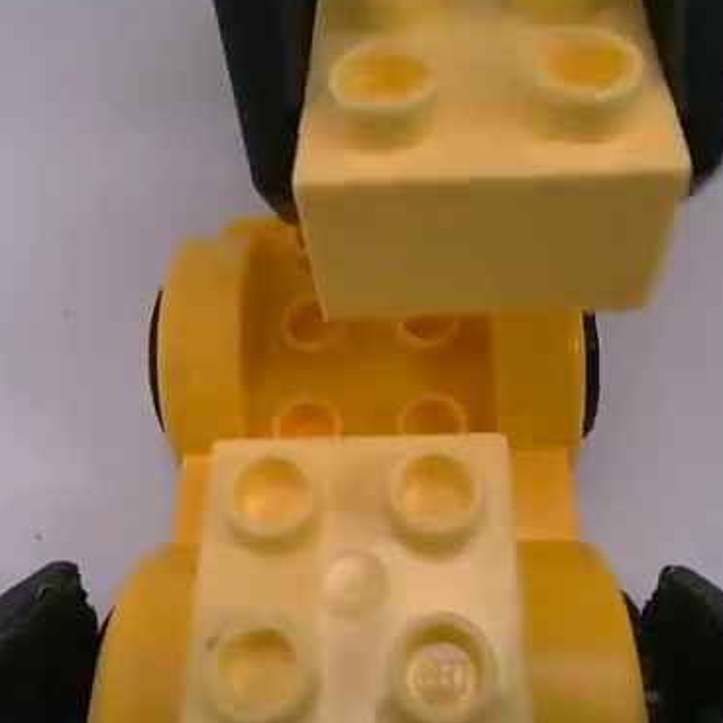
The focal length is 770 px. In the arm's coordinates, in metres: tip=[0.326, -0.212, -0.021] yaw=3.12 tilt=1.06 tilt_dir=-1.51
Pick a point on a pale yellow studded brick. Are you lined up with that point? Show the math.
Pale yellow studded brick: at (354, 582)
Spot straight below the gripper: (364, 608)
Error right in the picture ≈ 0.003 m
Error up in the picture ≈ -0.003 m
Picture right, in the arm's axes = (cos(yaw), sin(yaw)) = (cos(3.12), sin(3.12)) = (-1.000, 0.022)
Picture up, in the arm's axes = (-sin(yaw), cos(yaw)) = (-0.022, -1.000)
Move = error right × picture right + error up × picture up = 0.003 × (-1.000, 0.022) + (-0.003) × (-0.022, -1.000) = (-0.003, 0.003) m
Target = tip + move = (0.326, -0.212) + (-0.003, 0.003) = (0.323, -0.209) m
Length of the move = √((-0.003)² + 0.003²) = 0.004 m
Lined up (within 0.02 m)? 0.004 < 0.02, so yes
